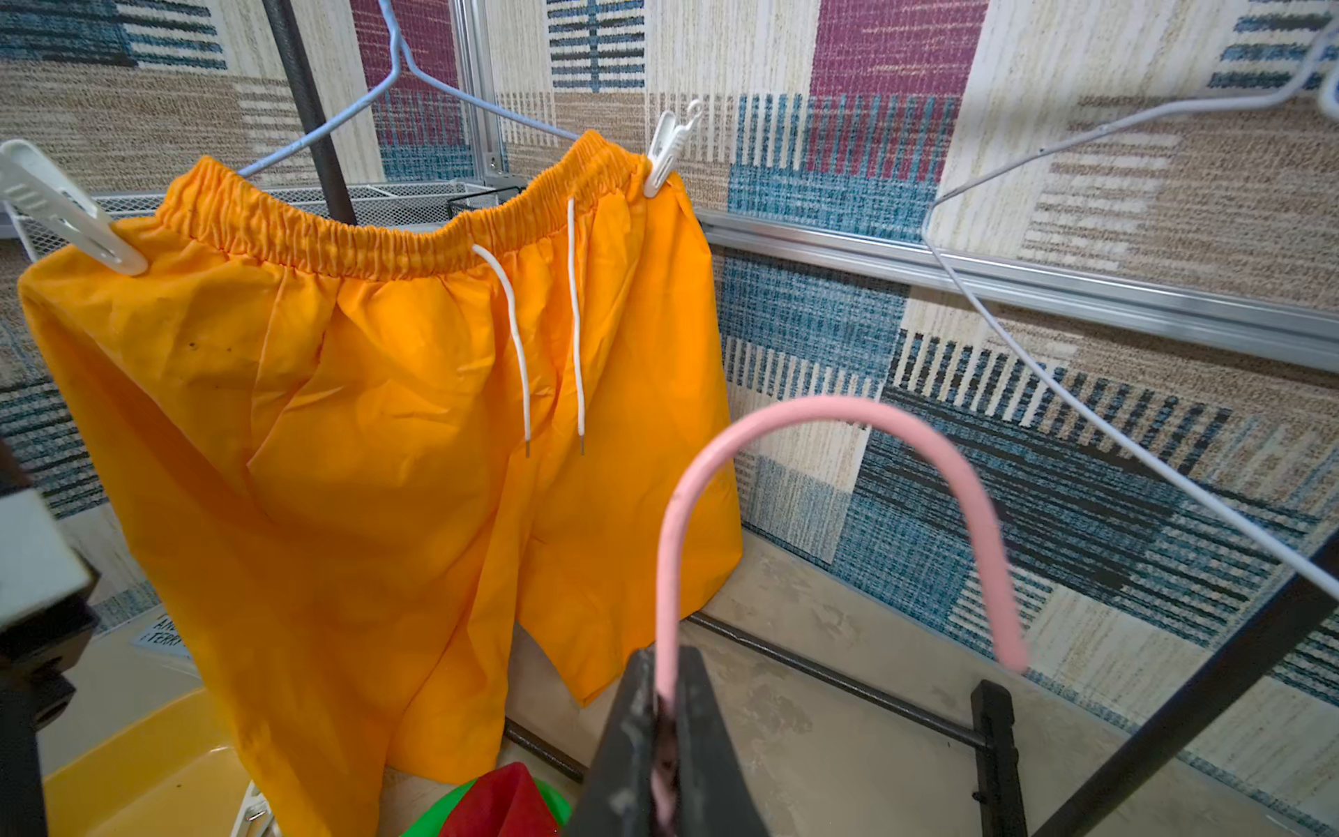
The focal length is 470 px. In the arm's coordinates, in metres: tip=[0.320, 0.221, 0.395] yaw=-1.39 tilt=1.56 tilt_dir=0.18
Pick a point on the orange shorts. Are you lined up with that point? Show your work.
Orange shorts: pixel (290, 381)
Going straight down, the gripper lands at: (665, 682)
Offset right in the picture ≈ -0.224 m
Offset up in the picture ≈ 0.195 m
Picture right, in the arm's axes = (cos(yaw), sin(yaw)) = (cos(-1.39), sin(-1.39)) = (0.180, -0.984)
Picture up, in the arm's axes = (-sin(yaw), cos(yaw)) = (0.984, 0.180)
Move = offset right · picture right + offset up · picture up = -0.224 · (0.180, -0.984) + 0.195 · (0.984, 0.180) = (0.152, 0.256) m
Target = tip + move = (0.320, 0.221) + (0.152, 0.256) = (0.472, 0.477) m
Length of the move = √(0.152² + 0.256²) = 0.298 m
Lined up (within 0.02 m)? 0.298 ≥ 0.02, so no
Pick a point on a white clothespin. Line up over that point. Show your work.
White clothespin: pixel (671, 132)
Going straight down, the gripper lands at: (665, 682)
Offset right in the picture ≈ 0.000 m
Offset up in the picture ≈ 0.369 m
Picture right, in the arm's axes = (cos(yaw), sin(yaw)) = (cos(-1.39), sin(-1.39)) = (0.180, -0.984)
Picture up, in the arm's axes = (-sin(yaw), cos(yaw)) = (0.984, 0.180)
Move = offset right · picture right + offset up · picture up = 0.000 · (0.180, -0.984) + 0.369 · (0.984, 0.180) = (0.363, 0.066) m
Target = tip + move = (0.320, 0.221) + (0.363, 0.066) = (0.683, 0.287) m
Length of the move = √(0.363² + 0.066²) = 0.369 m
Lined up already (within 0.02 m)? 0.369 ≥ 0.02, so no
